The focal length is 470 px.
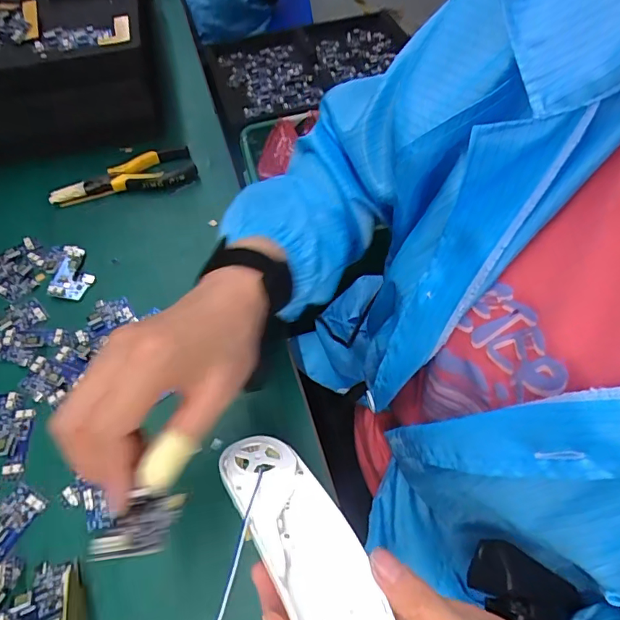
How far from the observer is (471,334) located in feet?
0.897

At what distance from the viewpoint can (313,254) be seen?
33.8 cm

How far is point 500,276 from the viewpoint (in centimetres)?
25.0

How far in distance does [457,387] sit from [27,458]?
337mm

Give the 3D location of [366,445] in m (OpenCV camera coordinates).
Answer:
(0.060, 0.142, 0.492)

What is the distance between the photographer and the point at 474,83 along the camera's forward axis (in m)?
0.251

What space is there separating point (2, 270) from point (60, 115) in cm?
19.2

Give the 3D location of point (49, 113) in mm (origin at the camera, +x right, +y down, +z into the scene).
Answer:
(-295, -222, 530)

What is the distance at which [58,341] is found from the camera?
1.418 feet

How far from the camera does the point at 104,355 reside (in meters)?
0.237

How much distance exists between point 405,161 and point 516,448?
0.180 m

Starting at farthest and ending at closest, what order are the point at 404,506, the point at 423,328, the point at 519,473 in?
the point at 404,506 > the point at 423,328 > the point at 519,473

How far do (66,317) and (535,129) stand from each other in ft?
1.375

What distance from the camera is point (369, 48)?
3.333 ft

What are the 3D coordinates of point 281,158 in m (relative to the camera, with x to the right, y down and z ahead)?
(-0.049, -0.261, 0.811)

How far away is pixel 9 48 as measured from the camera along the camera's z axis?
53.7 centimetres

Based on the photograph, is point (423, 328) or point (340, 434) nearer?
point (423, 328)

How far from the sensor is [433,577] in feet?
1.423

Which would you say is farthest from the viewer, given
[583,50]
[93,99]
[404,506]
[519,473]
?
[93,99]

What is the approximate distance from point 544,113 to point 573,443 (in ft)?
0.490

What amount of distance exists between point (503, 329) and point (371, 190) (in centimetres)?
16.3

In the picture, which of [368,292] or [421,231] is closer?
[421,231]

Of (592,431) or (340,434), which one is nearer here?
(592,431)
